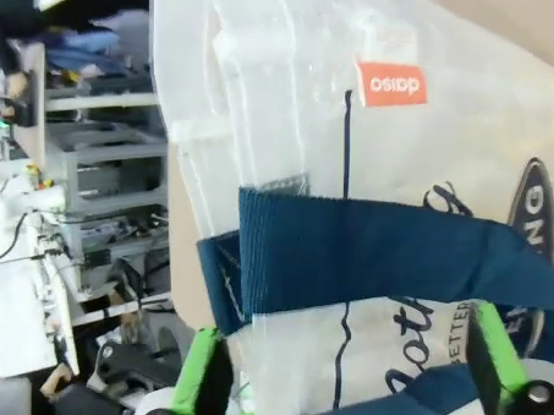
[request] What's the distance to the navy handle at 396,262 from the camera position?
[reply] 15.9 cm
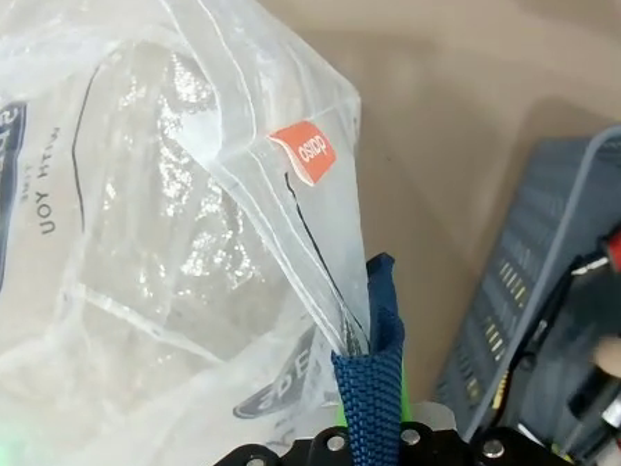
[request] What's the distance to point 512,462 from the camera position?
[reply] 8.4 cm
